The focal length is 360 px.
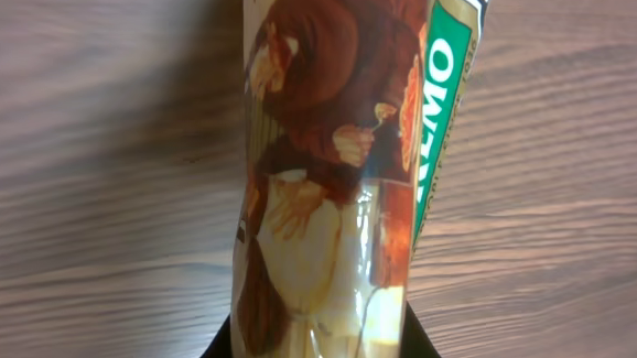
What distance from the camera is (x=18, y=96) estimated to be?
0.173 m

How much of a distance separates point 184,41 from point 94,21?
4.4 cm

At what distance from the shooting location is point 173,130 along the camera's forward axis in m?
0.195

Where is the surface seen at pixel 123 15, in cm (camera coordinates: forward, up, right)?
(18.0, 8.3, -10.0)

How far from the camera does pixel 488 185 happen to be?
261mm

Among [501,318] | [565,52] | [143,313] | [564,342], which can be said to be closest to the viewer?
[143,313]

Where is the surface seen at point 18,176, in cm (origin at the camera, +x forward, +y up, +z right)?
(17.9, 0.1, -15.5)

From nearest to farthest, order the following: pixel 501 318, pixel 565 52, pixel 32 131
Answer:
pixel 32 131 < pixel 565 52 < pixel 501 318

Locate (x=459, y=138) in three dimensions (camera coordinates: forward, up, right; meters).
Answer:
(0.247, 0.028, 0.096)

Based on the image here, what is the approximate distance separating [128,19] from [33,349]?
189mm

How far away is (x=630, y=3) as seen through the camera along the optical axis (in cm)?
26.6

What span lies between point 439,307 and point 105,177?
9.46 inches

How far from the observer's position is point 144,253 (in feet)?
0.666

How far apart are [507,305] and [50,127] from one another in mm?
334

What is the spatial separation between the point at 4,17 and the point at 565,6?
1.105 ft

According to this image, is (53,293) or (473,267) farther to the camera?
(473,267)

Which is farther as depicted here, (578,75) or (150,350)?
(578,75)

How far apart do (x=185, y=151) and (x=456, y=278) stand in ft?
0.689

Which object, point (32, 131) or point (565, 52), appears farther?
point (565, 52)

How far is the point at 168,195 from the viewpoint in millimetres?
201

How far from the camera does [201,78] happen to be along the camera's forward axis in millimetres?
195

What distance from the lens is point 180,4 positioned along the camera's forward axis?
0.186 m

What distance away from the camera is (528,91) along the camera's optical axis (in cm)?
25.6
